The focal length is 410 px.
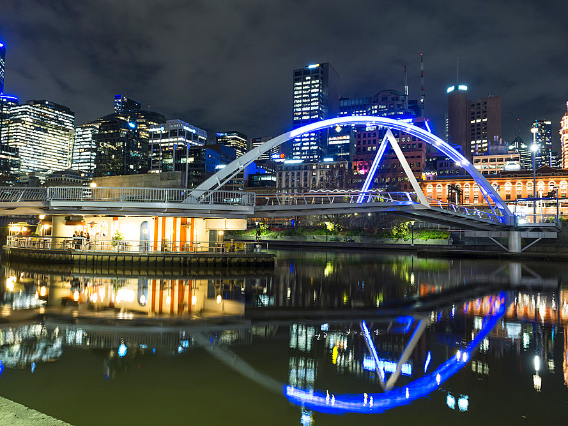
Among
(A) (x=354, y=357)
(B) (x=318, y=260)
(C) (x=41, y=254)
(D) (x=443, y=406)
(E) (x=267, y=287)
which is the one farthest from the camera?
(B) (x=318, y=260)

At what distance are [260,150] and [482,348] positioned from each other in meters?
28.2

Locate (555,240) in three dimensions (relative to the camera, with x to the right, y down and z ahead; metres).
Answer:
(37.30, 3.78, 55.76)

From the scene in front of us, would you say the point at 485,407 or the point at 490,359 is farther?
the point at 490,359

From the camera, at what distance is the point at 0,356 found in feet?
34.9

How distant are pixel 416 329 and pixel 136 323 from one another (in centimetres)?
1006

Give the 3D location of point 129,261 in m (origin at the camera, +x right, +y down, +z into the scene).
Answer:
(-12.19, 3.83, 32.14)

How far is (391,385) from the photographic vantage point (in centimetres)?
928

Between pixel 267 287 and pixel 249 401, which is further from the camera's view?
pixel 267 287

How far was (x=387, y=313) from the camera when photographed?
1784 cm

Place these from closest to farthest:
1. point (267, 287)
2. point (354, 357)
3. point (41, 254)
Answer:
point (354, 357) < point (267, 287) < point (41, 254)

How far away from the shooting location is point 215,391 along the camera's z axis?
881 centimetres

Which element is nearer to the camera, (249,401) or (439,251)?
(249,401)

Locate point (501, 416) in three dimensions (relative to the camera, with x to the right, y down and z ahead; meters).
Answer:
(4.18, 3.90, 7.80)

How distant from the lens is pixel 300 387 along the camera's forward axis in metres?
9.08

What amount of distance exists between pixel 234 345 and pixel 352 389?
4338 mm

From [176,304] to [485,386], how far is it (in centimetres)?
1305

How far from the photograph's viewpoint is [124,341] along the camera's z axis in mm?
12292

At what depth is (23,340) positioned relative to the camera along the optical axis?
12132 mm

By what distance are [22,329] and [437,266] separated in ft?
122

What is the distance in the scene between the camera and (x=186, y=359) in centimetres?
1073

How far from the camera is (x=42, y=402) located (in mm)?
7960

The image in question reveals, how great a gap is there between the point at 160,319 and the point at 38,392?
6.92 meters
